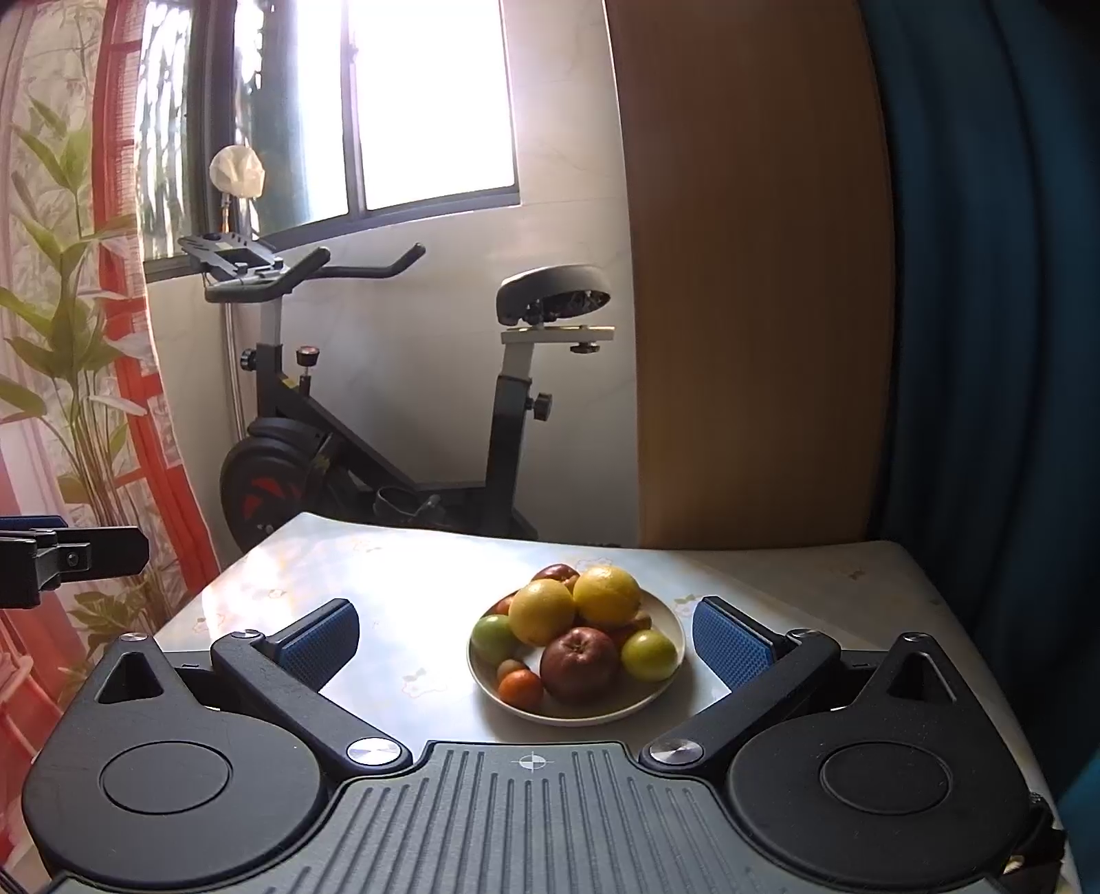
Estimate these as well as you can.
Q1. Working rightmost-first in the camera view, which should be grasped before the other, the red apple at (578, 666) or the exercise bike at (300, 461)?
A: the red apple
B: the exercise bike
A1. A

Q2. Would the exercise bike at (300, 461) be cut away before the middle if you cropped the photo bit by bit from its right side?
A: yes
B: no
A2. B

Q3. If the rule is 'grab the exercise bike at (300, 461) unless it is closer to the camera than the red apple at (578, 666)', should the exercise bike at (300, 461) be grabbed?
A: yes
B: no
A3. A

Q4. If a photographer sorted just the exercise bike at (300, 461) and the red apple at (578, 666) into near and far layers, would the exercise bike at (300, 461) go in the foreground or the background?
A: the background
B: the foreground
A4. A

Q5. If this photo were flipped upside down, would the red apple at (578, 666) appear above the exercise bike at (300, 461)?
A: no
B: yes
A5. B

